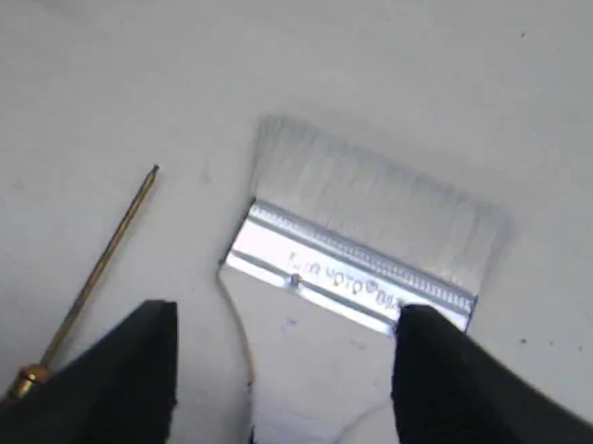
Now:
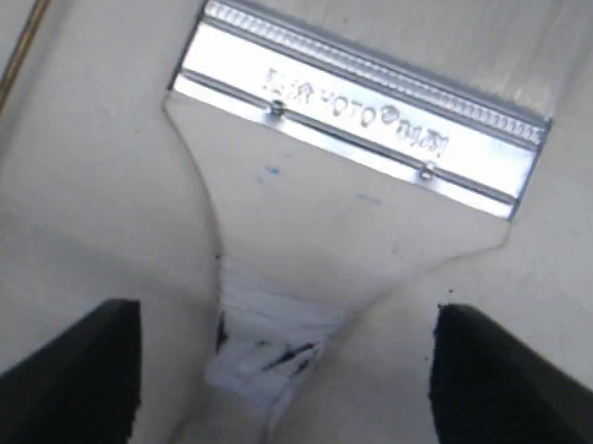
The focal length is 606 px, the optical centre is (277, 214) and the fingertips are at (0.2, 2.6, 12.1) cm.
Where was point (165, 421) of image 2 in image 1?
out of view
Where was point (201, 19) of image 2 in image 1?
[246, 218]
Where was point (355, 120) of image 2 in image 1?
[349, 289]
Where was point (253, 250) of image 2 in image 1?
[276, 379]
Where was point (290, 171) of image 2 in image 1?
[304, 323]
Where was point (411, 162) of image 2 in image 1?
[386, 320]
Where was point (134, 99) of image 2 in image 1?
[193, 268]
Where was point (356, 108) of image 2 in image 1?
[349, 281]
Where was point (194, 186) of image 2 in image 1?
[233, 330]
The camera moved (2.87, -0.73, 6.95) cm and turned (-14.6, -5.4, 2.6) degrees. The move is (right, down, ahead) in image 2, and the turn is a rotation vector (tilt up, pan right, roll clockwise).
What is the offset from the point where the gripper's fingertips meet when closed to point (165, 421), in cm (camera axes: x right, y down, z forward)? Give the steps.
In image 1: out of view, so can't triangulate
Depth by eye ≈ 15.9 cm
Right of the camera = (x − centre x) × depth / focal length = (165 − 277) × 15.9 / 606 = -2.9 cm
Down from the camera = (y − centre y) × depth / focal length = (421 − 214) × 15.9 / 606 = 5.4 cm
From the fingertips = (right, down, depth) − fingertips = (-2.9, 5.4, 15.9) − (0.2, 2.6, 12.1) = (-3.1, 2.8, 3.8) cm
Between the fingers? no
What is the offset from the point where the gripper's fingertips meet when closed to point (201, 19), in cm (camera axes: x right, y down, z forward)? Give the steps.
In image 1: (246, 218)
Lens distortion: small
Corrected for the turn = (246, 218) rotated by (14.6, 5.4, -2.6) degrees = (300, 61)
Parallax in x = 300 − 201 = 99 px
Pixels from centre = 300 − 277 = 23 px
Depth = (focal length × move right − pixels from centre × move ahead) / parallax = (606 × 2.87 − 23 × 6.95) / 99 = (1739.22 − 159.85) / 99 = 1579.37 / 99 = 16.0 cm
Right of the camera = (x − centre x) × depth / focal length = (201 − 277) × 16.0 / 606 = -2.0 cm
Down from the camera = (y − centre y) × depth / focal length = (19 − 214) × 16.0 / 606 = -5.1 cm
From the fingertips = (right, down, depth) − fingertips = (-2.0, -5.1, 16.0) − (0.2, 2.6, 12.1) = (-2.2, -7.7, 3.9) cm
Between the fingers? no
